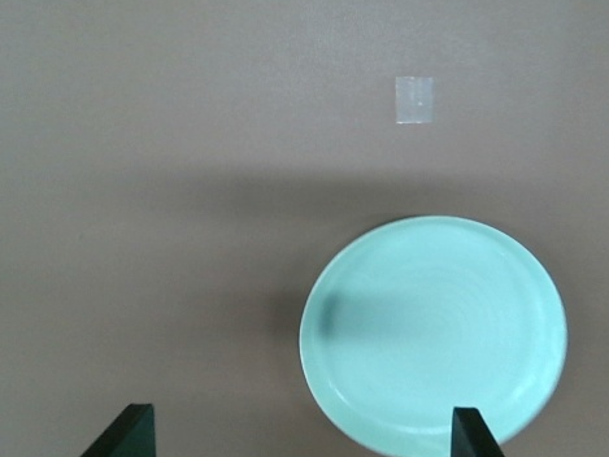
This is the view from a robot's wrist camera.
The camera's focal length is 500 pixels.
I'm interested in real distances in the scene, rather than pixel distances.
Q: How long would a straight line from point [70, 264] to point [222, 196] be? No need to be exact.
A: Roughly 12 centimeters in a straight line.
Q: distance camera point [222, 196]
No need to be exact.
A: Roughly 35 centimeters.
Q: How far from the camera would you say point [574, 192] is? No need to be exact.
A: 33 centimeters.
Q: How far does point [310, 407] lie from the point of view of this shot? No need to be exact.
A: Maybe 38 centimeters.
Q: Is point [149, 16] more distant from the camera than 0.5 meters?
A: Nope.
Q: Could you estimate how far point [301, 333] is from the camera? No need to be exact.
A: That's 36 centimeters.
